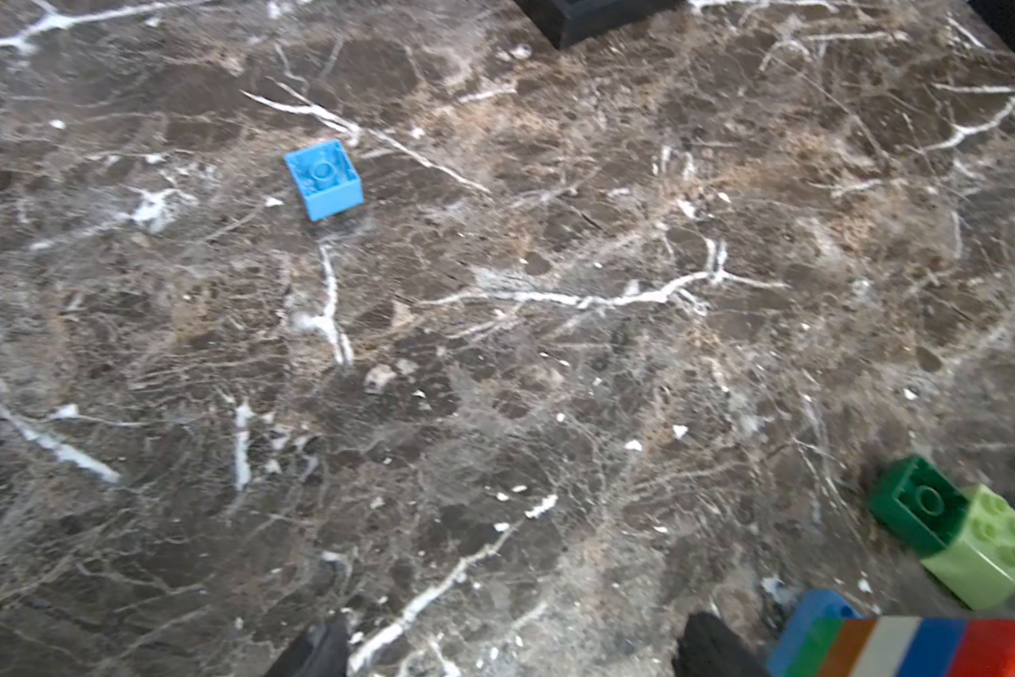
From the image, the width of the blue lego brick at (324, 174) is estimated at 0.033 meters.
